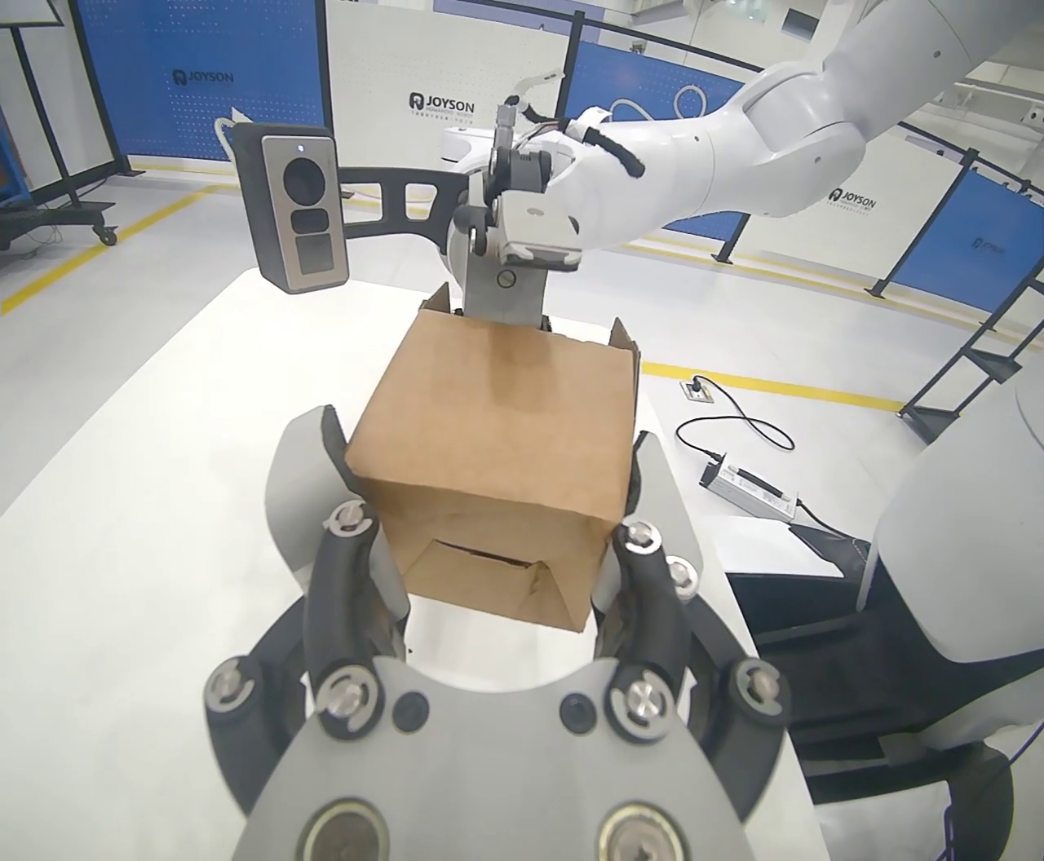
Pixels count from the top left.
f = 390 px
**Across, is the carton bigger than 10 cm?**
nope

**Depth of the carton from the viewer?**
~11.5 cm

